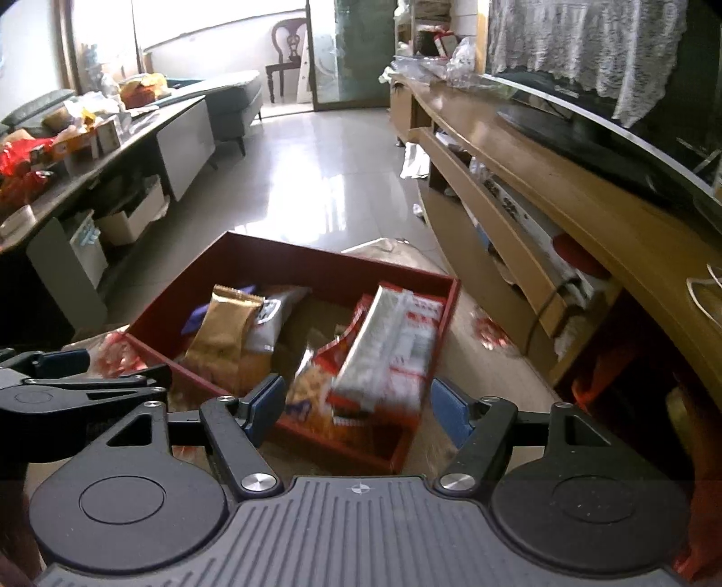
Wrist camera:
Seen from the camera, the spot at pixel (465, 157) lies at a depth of 25 inches.
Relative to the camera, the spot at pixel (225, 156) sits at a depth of 63 inches.
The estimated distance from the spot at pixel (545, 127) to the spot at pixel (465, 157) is 8 inches.
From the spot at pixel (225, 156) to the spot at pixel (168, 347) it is 64 inches.
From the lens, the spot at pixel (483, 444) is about 3 inches away.
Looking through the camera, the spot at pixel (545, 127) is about 22 inches away.
